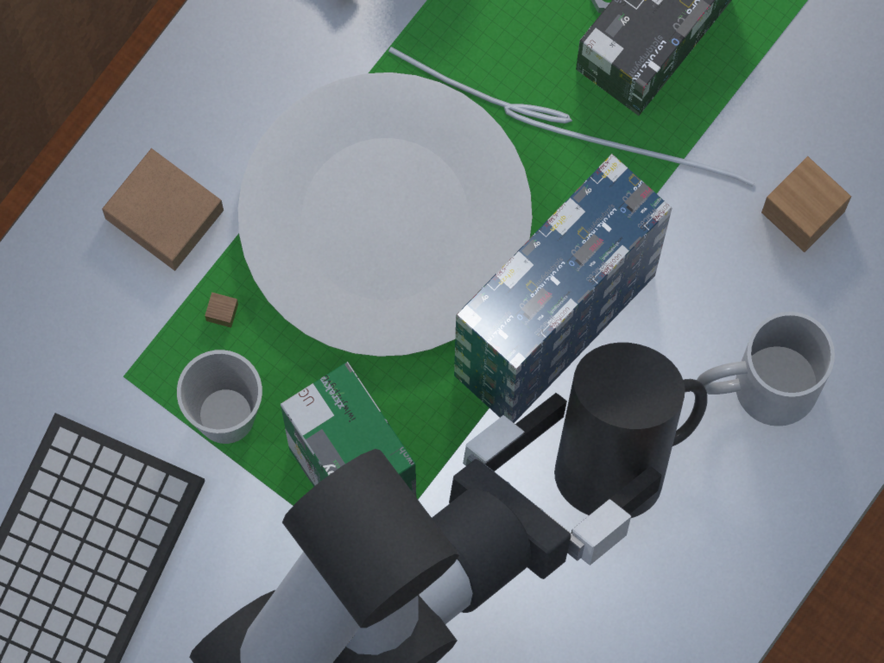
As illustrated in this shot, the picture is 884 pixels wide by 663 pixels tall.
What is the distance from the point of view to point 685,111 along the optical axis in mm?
2845

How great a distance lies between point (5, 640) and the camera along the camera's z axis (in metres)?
2.73

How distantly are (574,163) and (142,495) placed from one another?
1.440ft

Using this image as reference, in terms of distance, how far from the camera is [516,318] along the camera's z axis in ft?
8.51

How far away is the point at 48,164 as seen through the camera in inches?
141.70

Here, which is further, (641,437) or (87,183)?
(87,183)

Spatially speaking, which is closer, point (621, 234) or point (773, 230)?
point (621, 234)

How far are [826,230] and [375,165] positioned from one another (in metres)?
0.37

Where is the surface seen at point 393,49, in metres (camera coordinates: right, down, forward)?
(-0.040, -0.229, 2.852)

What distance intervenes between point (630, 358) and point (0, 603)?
52.7cm

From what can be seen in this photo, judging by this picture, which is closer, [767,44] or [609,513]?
[609,513]

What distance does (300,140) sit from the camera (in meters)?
2.83

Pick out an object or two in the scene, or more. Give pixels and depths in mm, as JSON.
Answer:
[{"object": "plate", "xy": [382, 211], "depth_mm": 2820}, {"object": "cup", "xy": [220, 394], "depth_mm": 2785}]

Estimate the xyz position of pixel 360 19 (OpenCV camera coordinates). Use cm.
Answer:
(-6.6, -25.4, 286.3)

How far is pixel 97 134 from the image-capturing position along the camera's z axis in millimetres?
2840

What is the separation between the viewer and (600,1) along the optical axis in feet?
9.36

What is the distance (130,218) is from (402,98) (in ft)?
0.79

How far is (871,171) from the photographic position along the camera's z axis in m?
2.83
